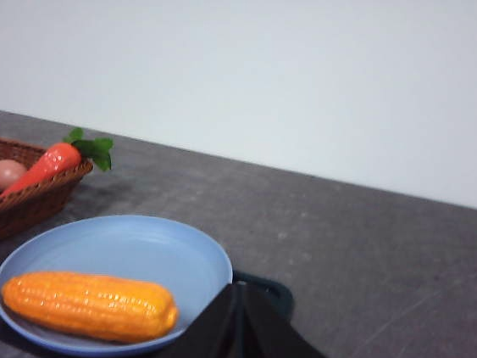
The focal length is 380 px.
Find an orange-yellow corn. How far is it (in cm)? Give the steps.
Pixel: (89, 304)
Endpoints: (1, 293), (177, 318)
Size in pixels = √((177 - 1)² + (318 - 293)²) = 178 px
Real size ≈ 13.5 cm
Distance = focal length · real size / size in pixels = 380 · 13.5 / 178 = 28.8 cm
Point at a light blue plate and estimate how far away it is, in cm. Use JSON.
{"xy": [138, 246], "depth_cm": 41.9}
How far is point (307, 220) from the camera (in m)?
0.556
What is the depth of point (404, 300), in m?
0.403
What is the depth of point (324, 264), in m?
0.451
